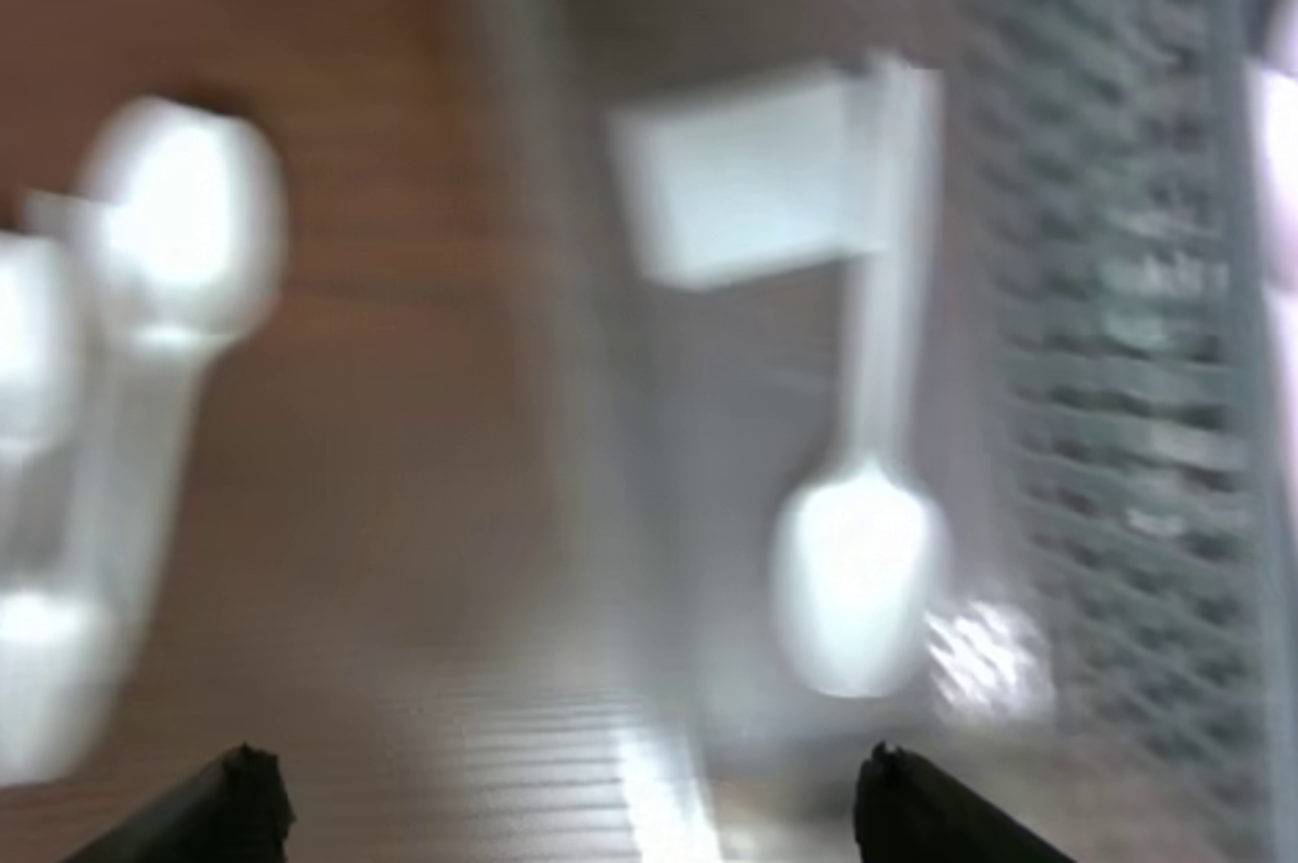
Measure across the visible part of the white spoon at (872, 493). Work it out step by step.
Actual span ≈ 14.6 cm
Edges: (830, 691), (937, 188)
Apparent span = √((937 - 830)² + (691 - 188)²) = 514 px
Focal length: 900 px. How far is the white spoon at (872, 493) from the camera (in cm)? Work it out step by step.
Distance from the camera = focal length × actual span / apparent span = 900 × 14.6 / 514 = 25.6 cm
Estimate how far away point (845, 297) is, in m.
0.247
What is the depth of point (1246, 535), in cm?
25.5
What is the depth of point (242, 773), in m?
0.087
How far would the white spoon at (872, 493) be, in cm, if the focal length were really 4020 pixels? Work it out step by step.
Distance from the camera = focal length × actual span / apparent span = 4020 × 14.6 / 514 = 114.2 cm
